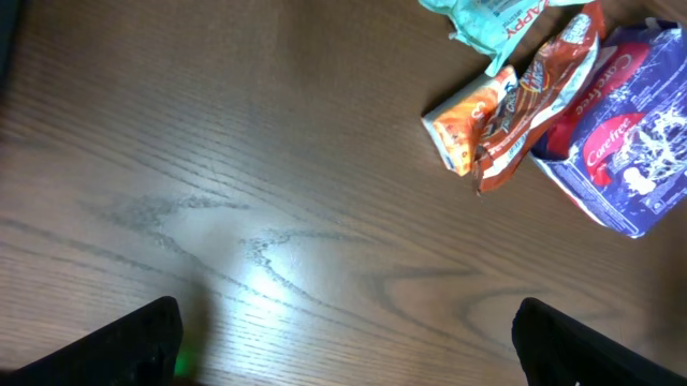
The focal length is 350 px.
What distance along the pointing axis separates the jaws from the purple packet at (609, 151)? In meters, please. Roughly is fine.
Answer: 0.17 meters.
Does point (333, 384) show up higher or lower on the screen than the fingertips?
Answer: Lower.
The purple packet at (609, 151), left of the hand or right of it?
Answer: Right.
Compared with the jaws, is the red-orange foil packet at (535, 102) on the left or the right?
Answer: Right.
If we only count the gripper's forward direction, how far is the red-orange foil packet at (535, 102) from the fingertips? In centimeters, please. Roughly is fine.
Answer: 18 centimeters.
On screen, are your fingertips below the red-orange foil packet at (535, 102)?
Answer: Yes.
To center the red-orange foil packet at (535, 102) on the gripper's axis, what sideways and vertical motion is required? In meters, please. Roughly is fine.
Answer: 0.14 meters to the right / 0.02 meters up.
